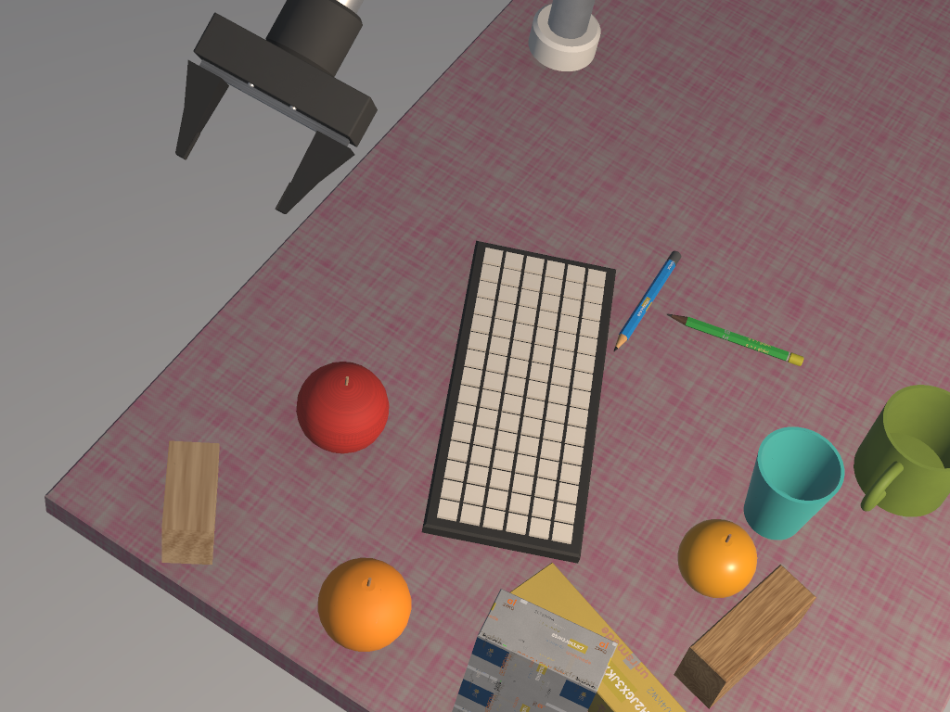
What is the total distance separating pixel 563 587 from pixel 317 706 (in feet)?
2.32

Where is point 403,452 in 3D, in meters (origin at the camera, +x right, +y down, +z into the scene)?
(-0.060, 0.081, 1.473)

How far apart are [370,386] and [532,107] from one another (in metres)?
0.42

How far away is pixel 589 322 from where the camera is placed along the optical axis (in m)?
1.56

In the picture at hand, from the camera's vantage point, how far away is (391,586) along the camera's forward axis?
1332 millimetres

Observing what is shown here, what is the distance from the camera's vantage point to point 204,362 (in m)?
1.50

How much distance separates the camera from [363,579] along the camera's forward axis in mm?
1328

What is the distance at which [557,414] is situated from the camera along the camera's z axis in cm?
149.6

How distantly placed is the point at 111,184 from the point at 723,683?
4.377 ft

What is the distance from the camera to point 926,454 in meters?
1.54

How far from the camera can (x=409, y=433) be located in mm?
1484

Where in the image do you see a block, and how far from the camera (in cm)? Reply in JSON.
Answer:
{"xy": [190, 502], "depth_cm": 135.5}

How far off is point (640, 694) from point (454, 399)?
12.04 inches

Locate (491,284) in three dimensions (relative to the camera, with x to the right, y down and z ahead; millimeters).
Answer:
(14, -64, 1564)

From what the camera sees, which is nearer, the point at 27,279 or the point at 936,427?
the point at 936,427

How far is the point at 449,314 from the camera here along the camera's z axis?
1.56 m

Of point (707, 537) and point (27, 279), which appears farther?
point (27, 279)

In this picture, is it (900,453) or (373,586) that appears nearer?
(373,586)
